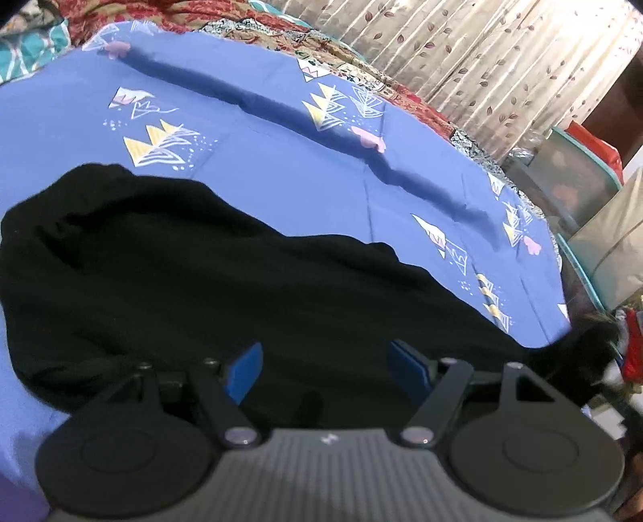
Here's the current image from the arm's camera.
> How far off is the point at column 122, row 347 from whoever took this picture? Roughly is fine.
That's 15 centimetres.
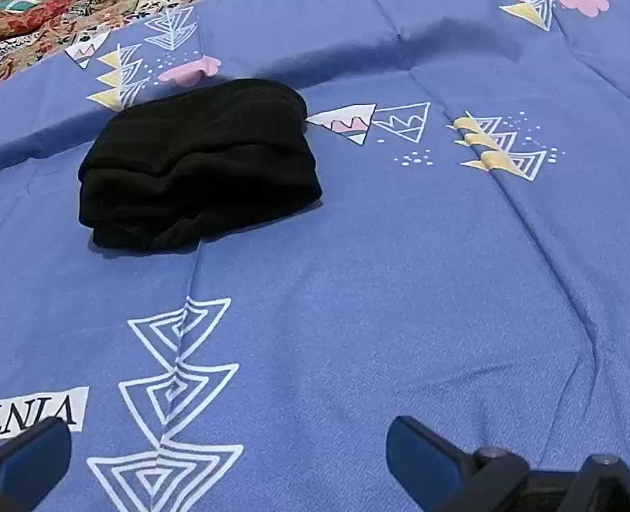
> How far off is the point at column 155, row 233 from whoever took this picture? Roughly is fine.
That's 41 centimetres.
